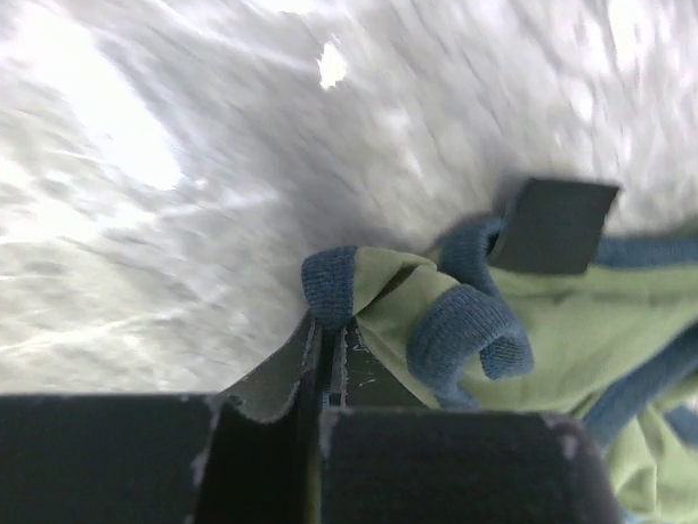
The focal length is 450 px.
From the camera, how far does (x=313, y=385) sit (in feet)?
0.281

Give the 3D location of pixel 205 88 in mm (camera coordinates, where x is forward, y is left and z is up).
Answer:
(129, 41, 50)

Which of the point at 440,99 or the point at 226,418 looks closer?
the point at 226,418

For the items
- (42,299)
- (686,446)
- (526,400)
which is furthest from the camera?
(686,446)

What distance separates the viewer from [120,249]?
0.144 m

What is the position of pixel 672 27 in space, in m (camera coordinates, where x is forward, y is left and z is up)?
(0.142, -0.104, 0.075)

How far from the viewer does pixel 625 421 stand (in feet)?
0.584

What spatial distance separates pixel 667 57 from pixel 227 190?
15.1 cm

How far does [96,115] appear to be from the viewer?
127 millimetres

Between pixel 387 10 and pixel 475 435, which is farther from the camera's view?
pixel 387 10

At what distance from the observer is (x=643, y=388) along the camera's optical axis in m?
0.176

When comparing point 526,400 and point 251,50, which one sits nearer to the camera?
point 251,50

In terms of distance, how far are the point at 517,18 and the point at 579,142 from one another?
0.156 feet

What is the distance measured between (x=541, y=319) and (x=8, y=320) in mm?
186

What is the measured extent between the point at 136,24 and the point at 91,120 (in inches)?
1.16

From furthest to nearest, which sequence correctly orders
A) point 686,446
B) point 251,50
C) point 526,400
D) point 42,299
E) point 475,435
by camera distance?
point 686,446
point 526,400
point 42,299
point 251,50
point 475,435

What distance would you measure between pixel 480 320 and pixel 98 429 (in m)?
0.115

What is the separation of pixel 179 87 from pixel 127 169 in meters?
0.030

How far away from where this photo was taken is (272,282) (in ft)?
0.516

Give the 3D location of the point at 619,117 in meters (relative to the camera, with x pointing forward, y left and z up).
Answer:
(0.152, -0.093, 0.050)

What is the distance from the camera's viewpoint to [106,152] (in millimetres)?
131

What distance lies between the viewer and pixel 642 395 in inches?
6.95

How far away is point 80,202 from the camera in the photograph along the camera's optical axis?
136mm
